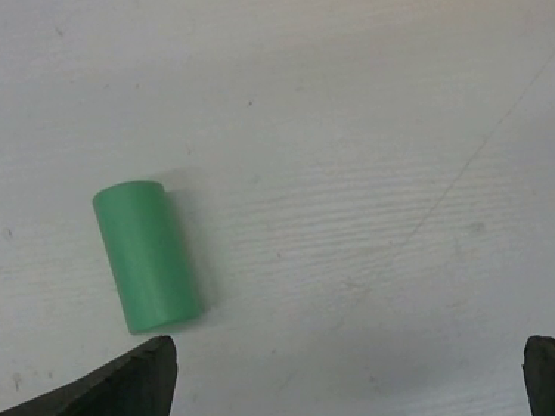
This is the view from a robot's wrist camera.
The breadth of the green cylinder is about 3.0 centimetres.
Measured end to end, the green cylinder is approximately 6.1 centimetres.
